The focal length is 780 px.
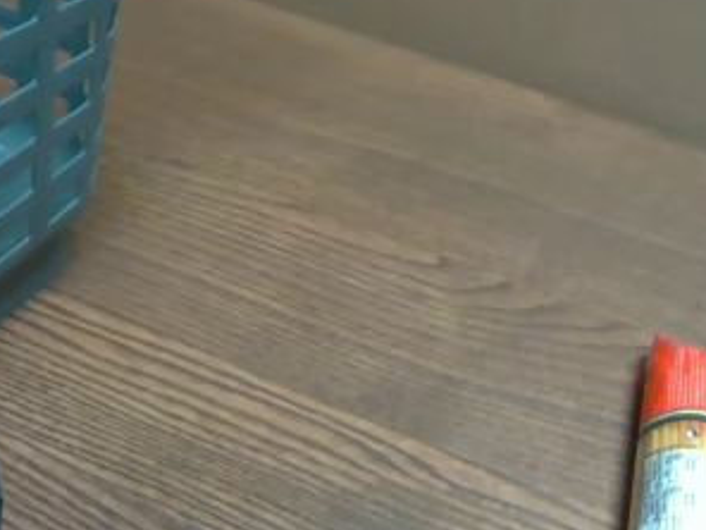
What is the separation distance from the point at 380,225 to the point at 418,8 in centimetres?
26.0

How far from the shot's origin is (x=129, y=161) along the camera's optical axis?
42.8 cm

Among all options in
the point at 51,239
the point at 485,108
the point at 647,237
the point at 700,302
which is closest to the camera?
the point at 51,239

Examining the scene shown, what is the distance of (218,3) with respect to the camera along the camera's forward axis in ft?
2.043

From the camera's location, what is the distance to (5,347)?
0.316 metres

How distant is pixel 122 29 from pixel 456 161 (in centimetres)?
26.2

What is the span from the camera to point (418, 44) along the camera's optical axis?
0.618m

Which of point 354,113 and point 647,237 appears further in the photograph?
point 354,113

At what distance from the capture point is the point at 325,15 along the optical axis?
0.635 metres

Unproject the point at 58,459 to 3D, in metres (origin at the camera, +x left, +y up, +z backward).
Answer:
(0.103, -0.067, -0.282)

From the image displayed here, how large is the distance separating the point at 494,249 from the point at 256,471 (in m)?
0.193

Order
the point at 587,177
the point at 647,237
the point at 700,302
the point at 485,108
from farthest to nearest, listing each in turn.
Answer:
the point at 485,108 > the point at 587,177 > the point at 647,237 > the point at 700,302

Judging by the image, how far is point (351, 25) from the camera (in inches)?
24.86

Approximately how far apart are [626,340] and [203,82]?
0.313m

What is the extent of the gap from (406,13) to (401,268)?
293 mm

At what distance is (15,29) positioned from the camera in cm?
23.2

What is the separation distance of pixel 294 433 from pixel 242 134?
0.731ft

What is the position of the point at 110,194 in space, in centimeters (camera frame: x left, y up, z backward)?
(12.4, 3.7, -40.3)

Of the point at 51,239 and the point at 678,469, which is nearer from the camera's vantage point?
the point at 678,469

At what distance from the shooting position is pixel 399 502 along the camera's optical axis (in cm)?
29.2

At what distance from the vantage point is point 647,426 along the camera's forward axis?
31.6 centimetres

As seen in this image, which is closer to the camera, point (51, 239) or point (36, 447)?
point (36, 447)

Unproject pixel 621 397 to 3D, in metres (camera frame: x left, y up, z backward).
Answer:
(-0.123, -0.060, -0.353)
